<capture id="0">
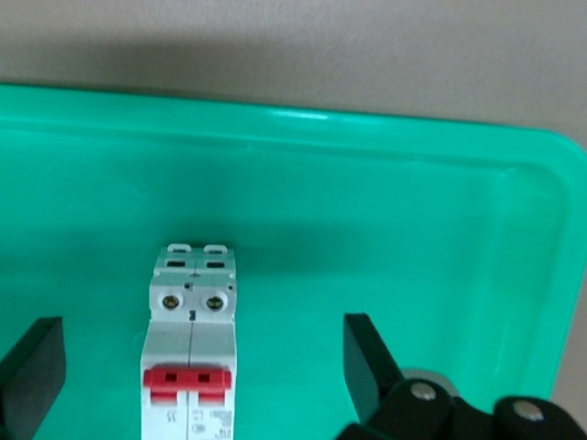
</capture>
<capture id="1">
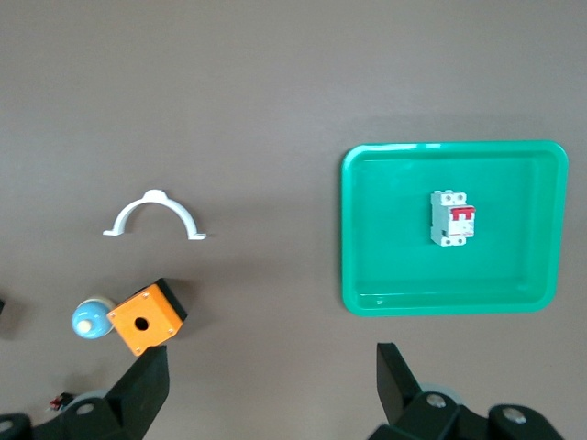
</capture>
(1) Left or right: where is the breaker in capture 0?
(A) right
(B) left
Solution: B
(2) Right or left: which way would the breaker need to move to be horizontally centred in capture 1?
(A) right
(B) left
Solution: B
